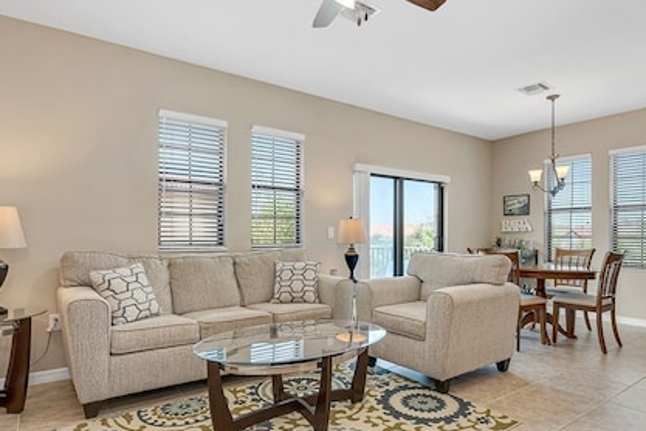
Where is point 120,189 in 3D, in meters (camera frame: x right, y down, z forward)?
(-1.73, -0.21, 3.66)

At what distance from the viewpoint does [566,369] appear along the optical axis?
11.0 ft

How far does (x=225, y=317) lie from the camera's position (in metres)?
3.19

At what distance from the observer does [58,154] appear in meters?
3.41

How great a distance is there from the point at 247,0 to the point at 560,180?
12.4 feet

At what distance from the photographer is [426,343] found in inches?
114

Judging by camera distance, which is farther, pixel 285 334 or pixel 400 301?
pixel 400 301

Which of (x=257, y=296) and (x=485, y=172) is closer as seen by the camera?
(x=257, y=296)

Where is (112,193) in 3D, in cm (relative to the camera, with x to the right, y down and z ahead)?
(-178, -18, 362)

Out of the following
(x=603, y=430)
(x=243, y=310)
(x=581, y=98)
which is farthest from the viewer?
(x=581, y=98)

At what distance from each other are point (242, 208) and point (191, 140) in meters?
0.81

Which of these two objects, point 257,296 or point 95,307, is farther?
point 257,296

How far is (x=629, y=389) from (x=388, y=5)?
3290 millimetres

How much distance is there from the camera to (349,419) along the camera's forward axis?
2452 mm

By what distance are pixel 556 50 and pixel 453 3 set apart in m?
1.31

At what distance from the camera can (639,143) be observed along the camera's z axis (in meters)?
5.29

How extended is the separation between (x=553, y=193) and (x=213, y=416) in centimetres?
446

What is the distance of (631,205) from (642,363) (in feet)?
8.65

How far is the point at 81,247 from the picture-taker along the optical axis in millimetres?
3457

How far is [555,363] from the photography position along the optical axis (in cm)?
353

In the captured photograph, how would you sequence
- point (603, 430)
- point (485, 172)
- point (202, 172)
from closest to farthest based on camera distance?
point (603, 430) < point (202, 172) < point (485, 172)

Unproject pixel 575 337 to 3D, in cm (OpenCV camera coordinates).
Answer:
(281, 136, 444)

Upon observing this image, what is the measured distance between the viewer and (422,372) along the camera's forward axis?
2960mm
